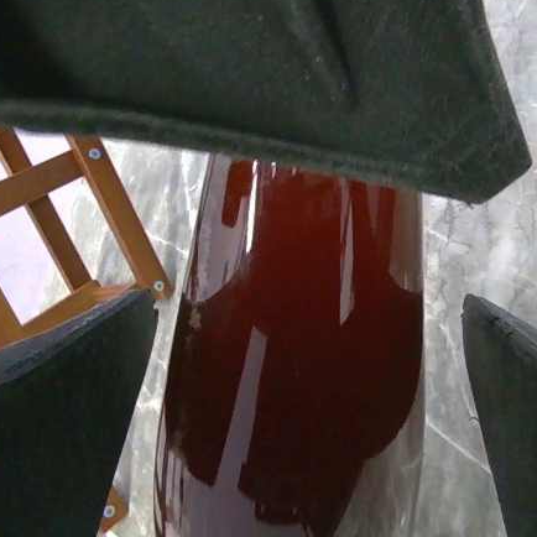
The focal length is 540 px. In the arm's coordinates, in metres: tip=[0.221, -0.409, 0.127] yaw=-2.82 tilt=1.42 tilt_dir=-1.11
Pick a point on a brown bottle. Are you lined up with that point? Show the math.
Brown bottle: pixel (288, 449)
Going straight down, the gripper lands at: (307, 306)
Gap right in the image ≈ 0.014 m, after correcting for the viewing angle (in raw pixels, the point is left of the landing spot)
Gap up in the image ≈ -0.040 m
Image right, in the arm's axes = (cos(yaw), sin(yaw)) = (cos(-2.82), sin(-2.82)) = (-0.949, -0.316)
Image up, in the arm's axes = (-sin(yaw), cos(yaw)) = (0.316, -0.949)
Move = gap right × image right + gap up × image up = 0.014 × (-0.949, -0.316) + (-0.040) × (0.316, -0.949) = (-0.026, 0.034) m
Goal = tip + move = (0.221, -0.409) + (-0.026, 0.034) = (0.195, -0.375) m
Distance to move = √((-0.026)² + 0.034²) = 0.043 m
Lined up (within 0.02 m)? 0.043 ≥ 0.02, so no
